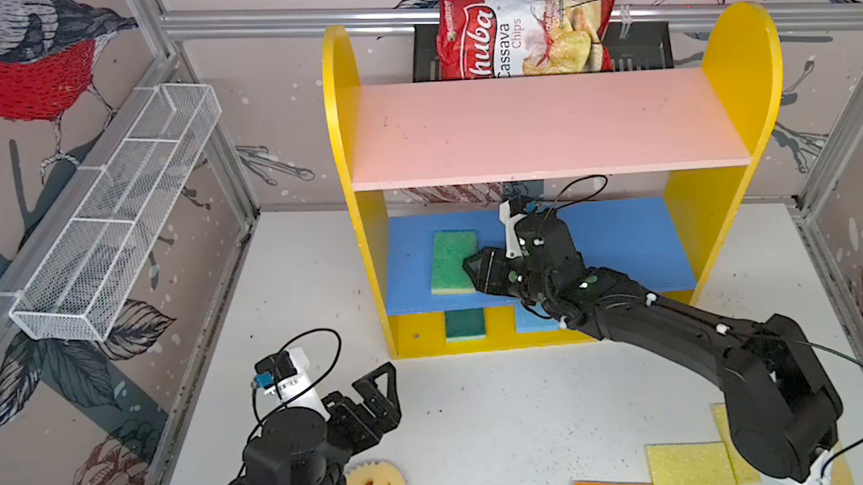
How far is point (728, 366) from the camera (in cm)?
53.2
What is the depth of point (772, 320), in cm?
56.2
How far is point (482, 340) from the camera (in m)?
1.013
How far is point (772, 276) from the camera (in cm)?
111.6
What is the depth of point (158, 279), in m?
0.976
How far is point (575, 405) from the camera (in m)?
0.954
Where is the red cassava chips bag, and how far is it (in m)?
(482, 37), 0.883 m
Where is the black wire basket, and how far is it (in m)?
(636, 43), 0.950 m
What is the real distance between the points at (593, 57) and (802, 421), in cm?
59.2
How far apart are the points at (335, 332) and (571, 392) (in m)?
0.513
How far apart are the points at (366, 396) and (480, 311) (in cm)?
39.3
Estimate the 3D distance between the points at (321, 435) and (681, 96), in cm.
62.4
